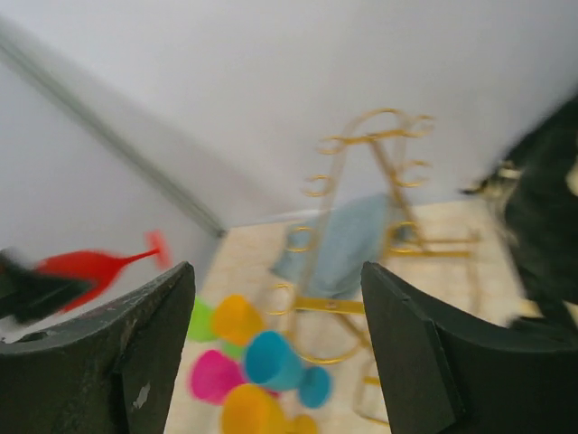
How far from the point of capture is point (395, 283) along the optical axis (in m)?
0.116

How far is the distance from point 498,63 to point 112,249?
887mm

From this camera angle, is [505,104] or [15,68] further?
[15,68]

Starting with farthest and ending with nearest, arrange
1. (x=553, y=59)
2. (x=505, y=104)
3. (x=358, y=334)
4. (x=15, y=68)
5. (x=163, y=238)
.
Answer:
(x=163, y=238) → (x=15, y=68) → (x=505, y=104) → (x=553, y=59) → (x=358, y=334)

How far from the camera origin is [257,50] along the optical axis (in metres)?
0.595

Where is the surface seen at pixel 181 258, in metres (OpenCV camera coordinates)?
(-0.317, 0.112, 1.041)

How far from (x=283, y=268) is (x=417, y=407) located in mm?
767

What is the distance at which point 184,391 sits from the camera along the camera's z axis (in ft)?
2.664

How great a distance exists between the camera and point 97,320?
0.084m

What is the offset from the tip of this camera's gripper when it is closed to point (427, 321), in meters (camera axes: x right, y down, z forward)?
(0.037, 0.004, -0.064)

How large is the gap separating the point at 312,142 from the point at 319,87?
0.443 feet

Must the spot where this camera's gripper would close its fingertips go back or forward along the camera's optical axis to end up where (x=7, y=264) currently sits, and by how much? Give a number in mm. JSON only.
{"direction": "forward", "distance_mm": 281}

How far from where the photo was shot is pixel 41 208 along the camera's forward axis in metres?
0.767

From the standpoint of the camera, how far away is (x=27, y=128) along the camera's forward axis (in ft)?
2.491

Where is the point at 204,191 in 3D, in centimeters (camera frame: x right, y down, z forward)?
(-24.0, -8.2, 101.0)

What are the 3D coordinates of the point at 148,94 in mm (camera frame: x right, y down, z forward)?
(-301, -269, 756)

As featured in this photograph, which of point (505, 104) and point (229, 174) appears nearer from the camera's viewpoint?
point (505, 104)

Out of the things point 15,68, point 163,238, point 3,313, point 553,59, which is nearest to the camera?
point 3,313

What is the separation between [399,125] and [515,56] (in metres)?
0.199

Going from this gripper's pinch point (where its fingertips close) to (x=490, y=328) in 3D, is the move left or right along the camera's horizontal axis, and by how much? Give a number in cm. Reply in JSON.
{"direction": "right", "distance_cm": 5.0}

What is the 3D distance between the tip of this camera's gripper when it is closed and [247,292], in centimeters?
77.3

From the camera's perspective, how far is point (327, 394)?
0.619m

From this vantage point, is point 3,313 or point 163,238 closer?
point 3,313

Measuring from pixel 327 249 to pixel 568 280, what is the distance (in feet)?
1.446

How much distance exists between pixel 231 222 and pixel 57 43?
0.617 metres

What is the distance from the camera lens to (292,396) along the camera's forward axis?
25.97 inches

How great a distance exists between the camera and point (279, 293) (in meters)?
0.832
